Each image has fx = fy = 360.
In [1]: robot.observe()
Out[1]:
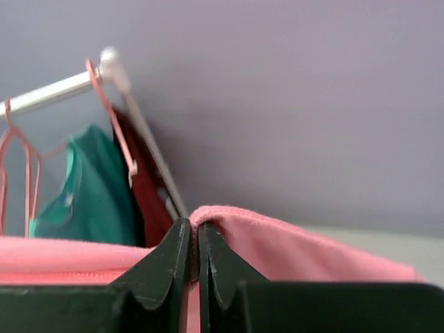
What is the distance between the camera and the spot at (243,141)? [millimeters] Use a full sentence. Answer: The range from the camera to the spot at (243,141) is 756 millimetres.
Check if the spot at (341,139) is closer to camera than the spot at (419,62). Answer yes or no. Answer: No.
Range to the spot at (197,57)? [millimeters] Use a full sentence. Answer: The camera sees the spot at (197,57) at a depth of 657 millimetres.
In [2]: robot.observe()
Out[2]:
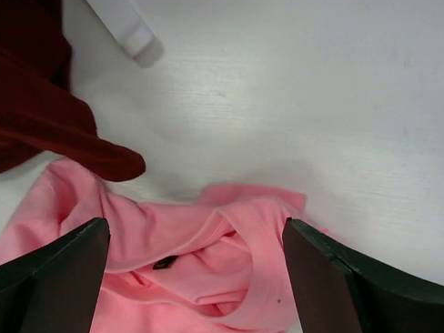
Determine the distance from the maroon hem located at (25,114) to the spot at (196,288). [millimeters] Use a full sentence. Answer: The segment joining the maroon hem located at (25,114) and the spot at (196,288) has a length of 173 millimetres.
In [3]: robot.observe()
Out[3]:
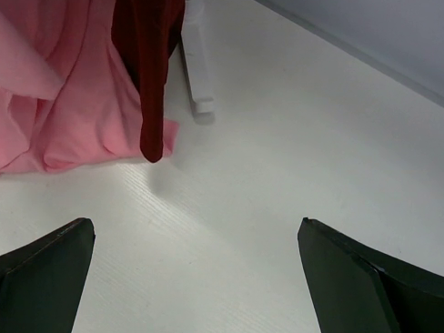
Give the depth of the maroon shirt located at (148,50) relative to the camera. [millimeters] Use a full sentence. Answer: The maroon shirt located at (148,50) lies at roughly 286 millimetres from the camera.
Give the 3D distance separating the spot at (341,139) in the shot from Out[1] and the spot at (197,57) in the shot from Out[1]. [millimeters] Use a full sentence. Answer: The distance of the spot at (341,139) in the shot from Out[1] from the spot at (197,57) in the shot from Out[1] is about 306 millimetres.
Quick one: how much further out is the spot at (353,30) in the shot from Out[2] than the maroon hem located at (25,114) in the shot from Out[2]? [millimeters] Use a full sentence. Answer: Depth-wise, the spot at (353,30) in the shot from Out[2] exceeds the maroon hem located at (25,114) in the shot from Out[2] by 129 millimetres.
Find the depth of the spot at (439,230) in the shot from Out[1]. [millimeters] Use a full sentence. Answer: The estimated depth of the spot at (439,230) in the shot from Out[1] from the camera is 751 millimetres.
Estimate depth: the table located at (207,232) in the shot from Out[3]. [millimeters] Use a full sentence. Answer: The range from the camera to the table located at (207,232) in the shot from Out[3] is 444 millimetres.
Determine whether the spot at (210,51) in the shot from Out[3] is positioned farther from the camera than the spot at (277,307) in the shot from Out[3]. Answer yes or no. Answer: Yes.
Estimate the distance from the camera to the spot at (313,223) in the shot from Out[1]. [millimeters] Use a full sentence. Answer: The depth of the spot at (313,223) in the shot from Out[1] is 848 millimetres.
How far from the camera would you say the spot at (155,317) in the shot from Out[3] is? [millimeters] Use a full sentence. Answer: The spot at (155,317) in the shot from Out[3] appears at a camera distance of 398 millimetres.
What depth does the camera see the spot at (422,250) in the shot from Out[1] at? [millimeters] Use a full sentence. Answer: The estimated depth of the spot at (422,250) in the shot from Out[1] from the camera is 719 millimetres.
